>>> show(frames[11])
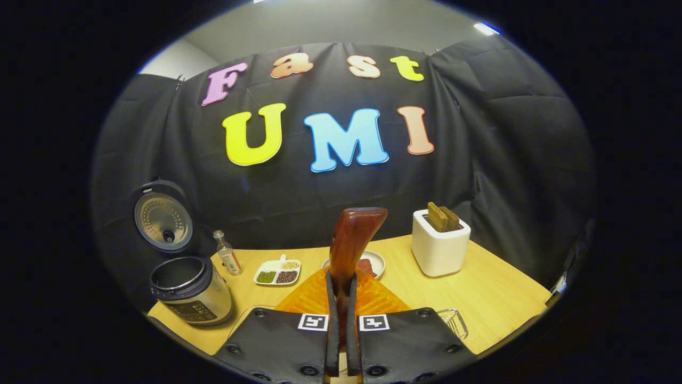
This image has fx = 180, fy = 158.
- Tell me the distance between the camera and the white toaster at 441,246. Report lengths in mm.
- 369 millimeters.
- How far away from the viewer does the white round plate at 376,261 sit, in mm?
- 529 millimeters.
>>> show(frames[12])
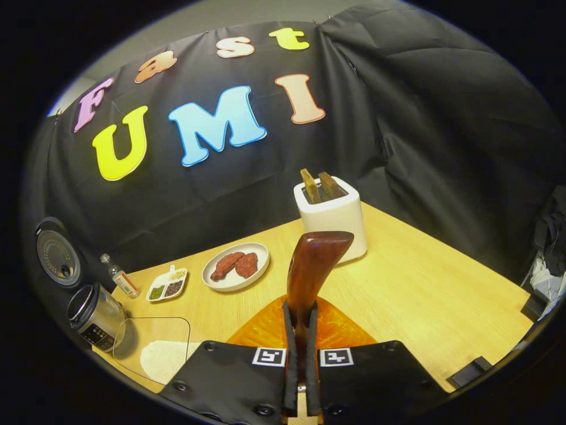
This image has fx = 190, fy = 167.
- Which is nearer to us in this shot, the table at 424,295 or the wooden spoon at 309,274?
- The wooden spoon.
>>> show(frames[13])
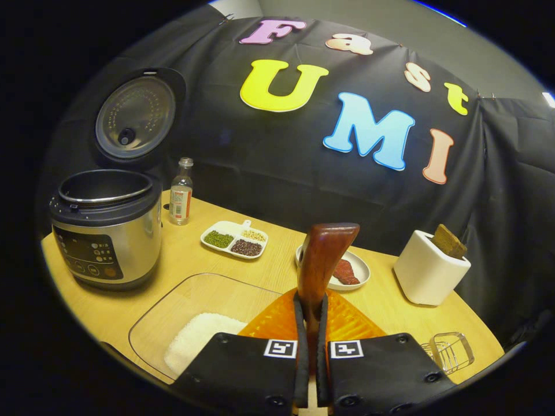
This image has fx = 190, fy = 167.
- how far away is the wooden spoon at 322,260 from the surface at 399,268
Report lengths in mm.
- 505 millimeters.
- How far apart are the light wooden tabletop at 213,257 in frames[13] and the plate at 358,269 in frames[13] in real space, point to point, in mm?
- 371 millimeters.
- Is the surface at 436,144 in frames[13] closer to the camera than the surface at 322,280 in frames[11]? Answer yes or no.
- No.
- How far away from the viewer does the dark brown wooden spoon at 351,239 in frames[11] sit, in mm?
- 97 millimeters.
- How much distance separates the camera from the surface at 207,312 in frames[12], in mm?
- 352 millimeters.
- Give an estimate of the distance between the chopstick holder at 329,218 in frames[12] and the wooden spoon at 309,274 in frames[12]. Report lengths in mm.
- 244 millimeters.
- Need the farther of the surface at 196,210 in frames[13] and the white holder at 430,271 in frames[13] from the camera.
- The surface at 196,210 in frames[13].
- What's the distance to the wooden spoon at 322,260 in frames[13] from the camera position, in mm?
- 96 millimeters.
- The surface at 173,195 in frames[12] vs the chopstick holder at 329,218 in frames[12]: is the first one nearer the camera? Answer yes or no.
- No.
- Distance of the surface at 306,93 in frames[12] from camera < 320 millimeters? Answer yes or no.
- No.
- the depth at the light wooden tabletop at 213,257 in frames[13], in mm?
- 387 millimeters.
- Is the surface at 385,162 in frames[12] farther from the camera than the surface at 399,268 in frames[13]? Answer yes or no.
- Yes.
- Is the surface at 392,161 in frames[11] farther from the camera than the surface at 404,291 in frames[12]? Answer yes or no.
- Yes.
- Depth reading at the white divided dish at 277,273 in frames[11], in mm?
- 496 millimeters.
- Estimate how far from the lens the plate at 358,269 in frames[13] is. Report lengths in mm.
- 440 millimeters.
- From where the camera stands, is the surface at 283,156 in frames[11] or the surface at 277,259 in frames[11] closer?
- The surface at 277,259 in frames[11].
